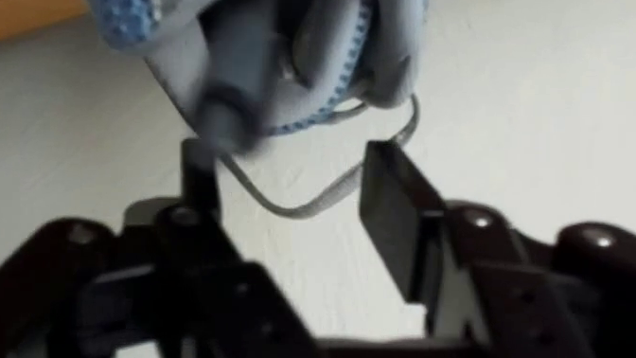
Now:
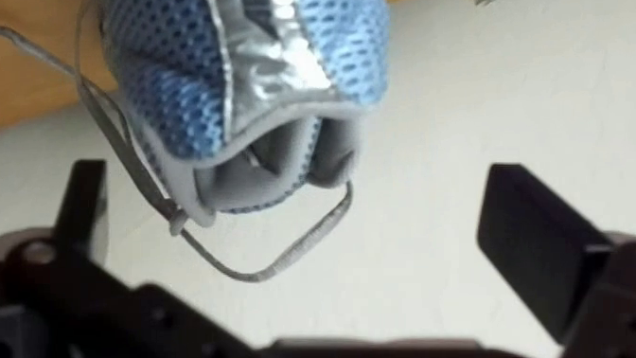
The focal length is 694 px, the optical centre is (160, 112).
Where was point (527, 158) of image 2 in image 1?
out of view
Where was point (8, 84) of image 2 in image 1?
out of view
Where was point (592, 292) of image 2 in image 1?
on the gripper
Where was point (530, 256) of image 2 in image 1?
on the gripper
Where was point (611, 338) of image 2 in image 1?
on the gripper
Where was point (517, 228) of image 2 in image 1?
on the gripper
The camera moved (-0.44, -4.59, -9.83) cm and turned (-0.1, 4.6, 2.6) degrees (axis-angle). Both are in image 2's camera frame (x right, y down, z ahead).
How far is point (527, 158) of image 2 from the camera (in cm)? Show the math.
Match in image 1: out of view, so can't triangulate
Depth ≈ 42.4 cm
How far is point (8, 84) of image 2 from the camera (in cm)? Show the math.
Match in image 1: out of view, so can't triangulate
Depth ≈ 38.3 cm
